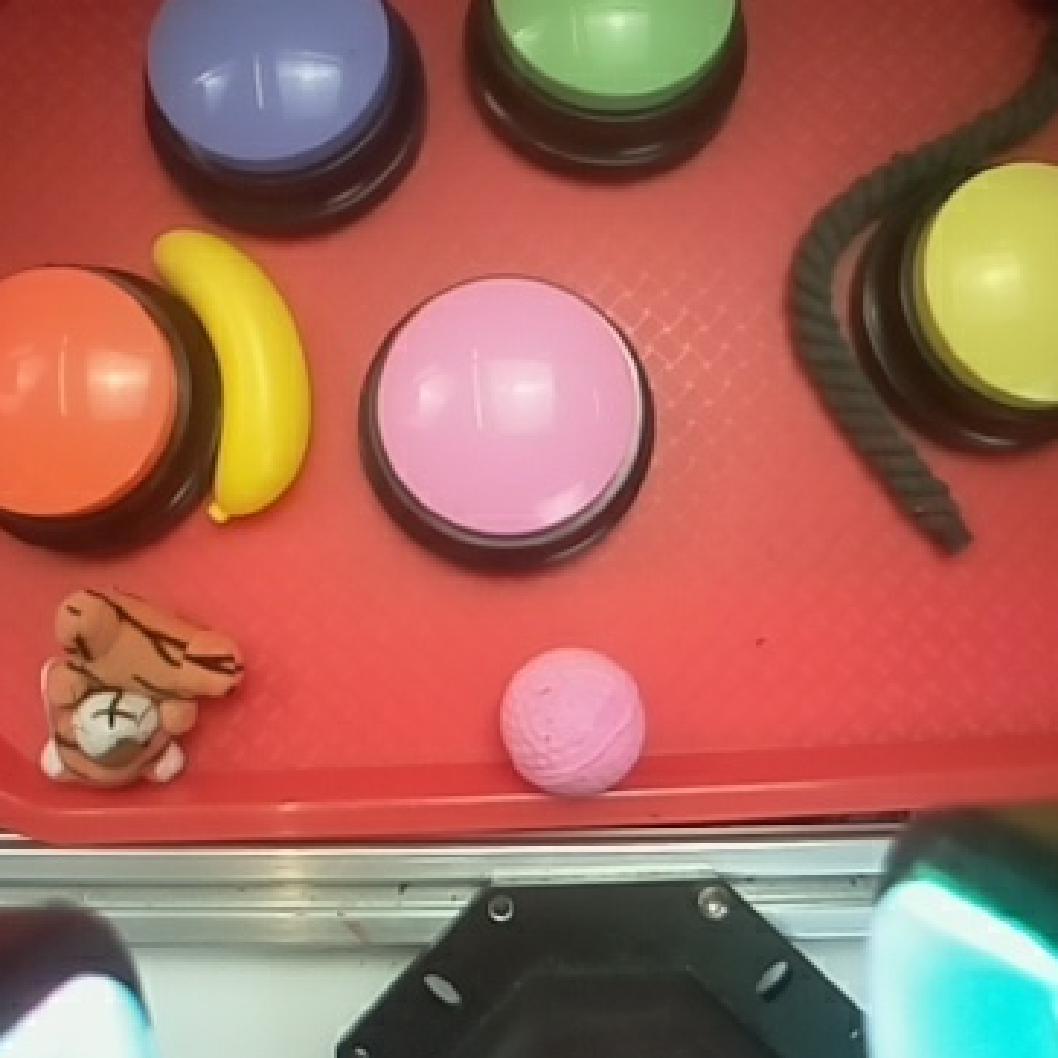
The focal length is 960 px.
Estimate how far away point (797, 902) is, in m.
0.278
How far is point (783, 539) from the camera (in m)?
0.292
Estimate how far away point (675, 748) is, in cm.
28.7
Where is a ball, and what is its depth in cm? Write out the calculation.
Pixel: (571, 722)
Opposite edges: (572, 649), (572, 797)
Size in the image = 797 - 649 = 148 px
True size ≈ 4.0 cm
Depth = focal length · true size / size in the image = 960 · 4.0 / 148 = 25.9 cm
